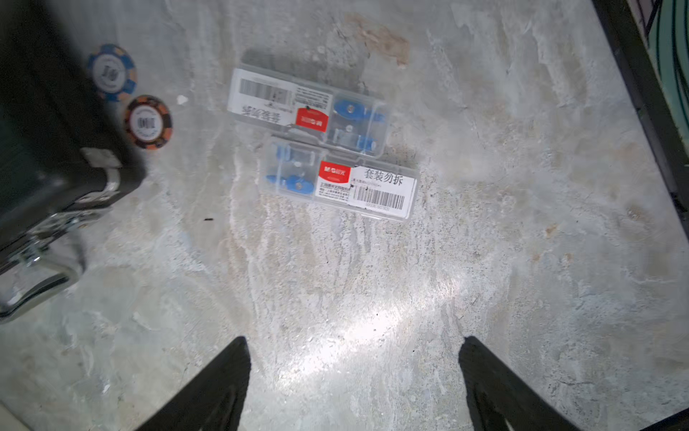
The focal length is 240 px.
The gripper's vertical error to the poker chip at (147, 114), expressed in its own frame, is 67 mm up.
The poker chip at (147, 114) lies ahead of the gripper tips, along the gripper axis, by 152 mm.
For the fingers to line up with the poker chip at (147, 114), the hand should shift 172 mm to the left.
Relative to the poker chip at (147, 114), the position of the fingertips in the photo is lower.
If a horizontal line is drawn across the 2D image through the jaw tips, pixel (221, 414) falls below it.
